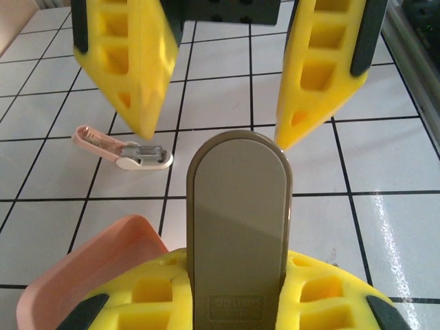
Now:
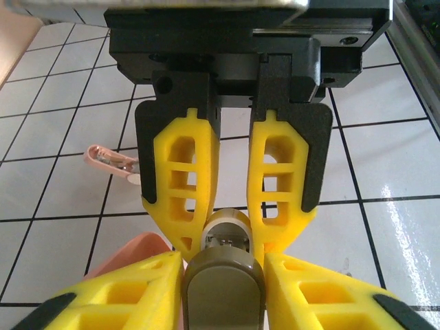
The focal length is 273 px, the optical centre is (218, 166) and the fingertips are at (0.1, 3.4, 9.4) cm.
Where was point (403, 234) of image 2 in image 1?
[390, 227]
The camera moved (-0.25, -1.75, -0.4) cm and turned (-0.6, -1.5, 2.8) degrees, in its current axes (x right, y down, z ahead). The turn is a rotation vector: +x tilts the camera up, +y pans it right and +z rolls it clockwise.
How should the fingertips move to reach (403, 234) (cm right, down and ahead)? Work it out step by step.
Match in image 1: (390, 227)
Lens distortion: small
Without the rotation = (390, 227) rotated by (0.6, 1.5, -2.8) degrees = (403, 216)
Shift in y = 216 - 234 = -18 px
Pixels from centre = 216 - 166 = 50 px
Depth = (focal length * move down - pixels from centre * move ahead) / shift = (273 * (-1.75) - 50 * (-0.4)) / (-18) = (-477.75 - (-20)) / (-18) = -457.75 / (-18) = 25.4 cm
Right of the camera: about 17.4 cm
Down from the camera: about 6.4 cm
From the fingertips = (right, down, depth) - fingertips = (17.4, 6.4, 25.4) - (0.1, 3.4, 9.4) = (17.3, 3.0, 16.0) cm
Between the fingers? no
